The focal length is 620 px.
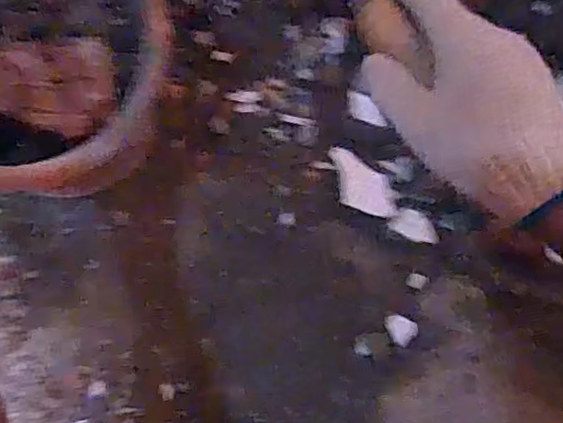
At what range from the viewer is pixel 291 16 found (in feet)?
2.002

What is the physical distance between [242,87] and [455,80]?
0.957ft

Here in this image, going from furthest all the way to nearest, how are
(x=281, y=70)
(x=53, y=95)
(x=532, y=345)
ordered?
(x=281, y=70)
(x=532, y=345)
(x=53, y=95)

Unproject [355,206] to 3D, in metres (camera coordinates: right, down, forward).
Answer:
(0.068, -0.004, 0.569)

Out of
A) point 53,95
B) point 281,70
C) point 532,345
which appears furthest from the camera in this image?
point 281,70

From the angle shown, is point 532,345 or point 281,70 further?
point 281,70

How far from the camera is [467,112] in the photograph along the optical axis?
35.5 centimetres

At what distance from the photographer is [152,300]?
0.583 meters

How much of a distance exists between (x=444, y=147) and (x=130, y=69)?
0.783 ft

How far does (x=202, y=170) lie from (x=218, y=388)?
205 millimetres

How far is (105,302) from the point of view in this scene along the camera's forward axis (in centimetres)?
58.6

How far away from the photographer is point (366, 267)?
0.570 meters

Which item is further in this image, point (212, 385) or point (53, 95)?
point (212, 385)

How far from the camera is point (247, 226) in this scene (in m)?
0.589

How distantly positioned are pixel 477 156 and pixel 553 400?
30.7cm

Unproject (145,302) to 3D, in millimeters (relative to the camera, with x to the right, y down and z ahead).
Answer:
(-128, 86, 583)

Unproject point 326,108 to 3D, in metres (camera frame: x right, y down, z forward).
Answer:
(0.043, -0.098, 0.591)

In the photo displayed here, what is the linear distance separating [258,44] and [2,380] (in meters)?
0.407

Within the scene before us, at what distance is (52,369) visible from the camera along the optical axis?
23.02 inches

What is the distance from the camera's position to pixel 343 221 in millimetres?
575

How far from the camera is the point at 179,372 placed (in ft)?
1.887

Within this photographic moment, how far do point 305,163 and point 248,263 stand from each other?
10.9 centimetres
